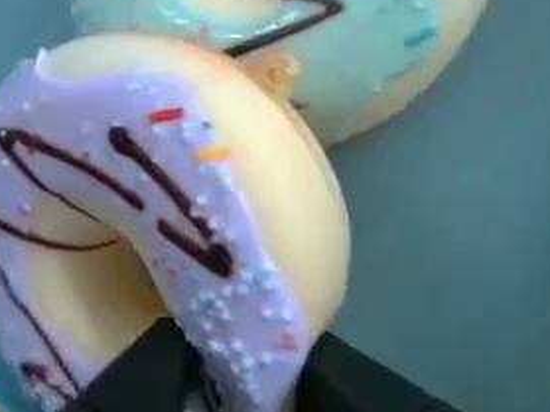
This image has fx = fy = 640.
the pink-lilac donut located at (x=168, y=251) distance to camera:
9 cm
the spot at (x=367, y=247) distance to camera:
13 cm
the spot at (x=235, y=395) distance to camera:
9 cm
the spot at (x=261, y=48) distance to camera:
11 cm
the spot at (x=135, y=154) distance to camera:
9 cm
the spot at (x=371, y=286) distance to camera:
13 cm
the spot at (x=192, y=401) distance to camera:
10 cm
